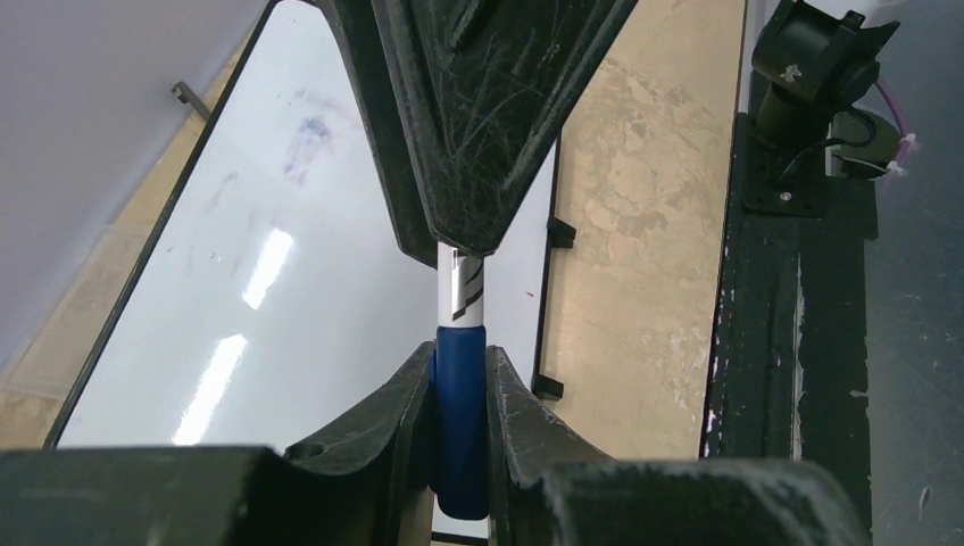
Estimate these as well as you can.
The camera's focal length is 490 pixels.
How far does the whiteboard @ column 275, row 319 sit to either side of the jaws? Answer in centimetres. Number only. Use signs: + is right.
-13.9

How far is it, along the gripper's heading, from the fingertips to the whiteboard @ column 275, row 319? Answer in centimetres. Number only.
12.1

